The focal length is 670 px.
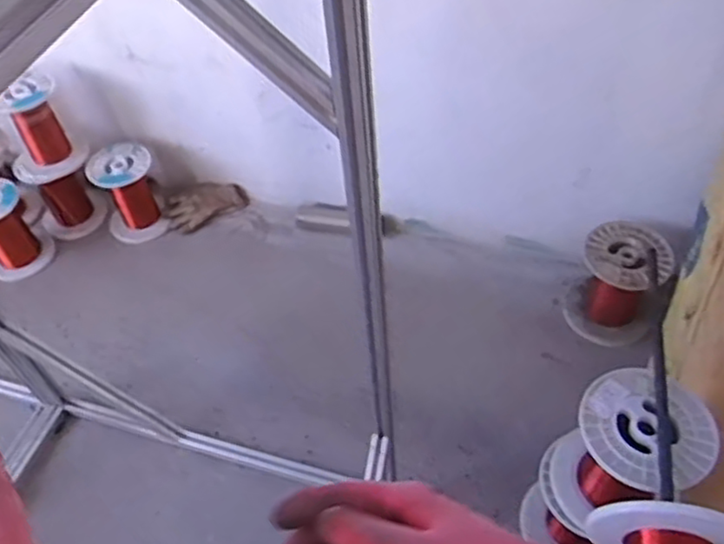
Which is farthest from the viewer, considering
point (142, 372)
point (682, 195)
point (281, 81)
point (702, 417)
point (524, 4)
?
point (142, 372)

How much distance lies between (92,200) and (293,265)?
59.4 centimetres

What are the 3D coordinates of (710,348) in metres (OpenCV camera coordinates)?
(0.585, 0.129, 1.132)

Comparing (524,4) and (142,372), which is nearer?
(524,4)

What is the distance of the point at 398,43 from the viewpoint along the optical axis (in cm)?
146.6

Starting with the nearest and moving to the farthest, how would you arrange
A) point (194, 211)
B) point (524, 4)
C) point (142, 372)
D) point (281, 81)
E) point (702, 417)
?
1. point (281, 81)
2. point (702, 417)
3. point (524, 4)
4. point (142, 372)
5. point (194, 211)

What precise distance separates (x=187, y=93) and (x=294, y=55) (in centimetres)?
118.3

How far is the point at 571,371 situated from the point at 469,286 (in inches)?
12.38

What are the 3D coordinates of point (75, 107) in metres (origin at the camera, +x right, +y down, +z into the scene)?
(-0.773, -0.445, 1.823)

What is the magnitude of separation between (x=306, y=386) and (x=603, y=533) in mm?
784

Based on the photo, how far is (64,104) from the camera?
180.6 centimetres

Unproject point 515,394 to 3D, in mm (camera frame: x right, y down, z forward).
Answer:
(367, 292, 1616)

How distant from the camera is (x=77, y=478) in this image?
1483 millimetres

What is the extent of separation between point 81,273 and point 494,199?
113.8 cm

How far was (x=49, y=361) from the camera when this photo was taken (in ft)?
4.57

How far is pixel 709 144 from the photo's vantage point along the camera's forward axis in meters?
1.42

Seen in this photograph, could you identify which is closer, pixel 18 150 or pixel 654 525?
pixel 654 525

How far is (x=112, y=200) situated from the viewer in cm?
186.5

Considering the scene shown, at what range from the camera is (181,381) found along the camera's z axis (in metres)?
1.67

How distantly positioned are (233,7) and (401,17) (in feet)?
2.90

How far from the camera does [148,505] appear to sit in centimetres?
142.0

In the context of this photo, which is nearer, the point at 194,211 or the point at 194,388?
the point at 194,388

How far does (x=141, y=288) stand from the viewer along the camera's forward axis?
1.90m
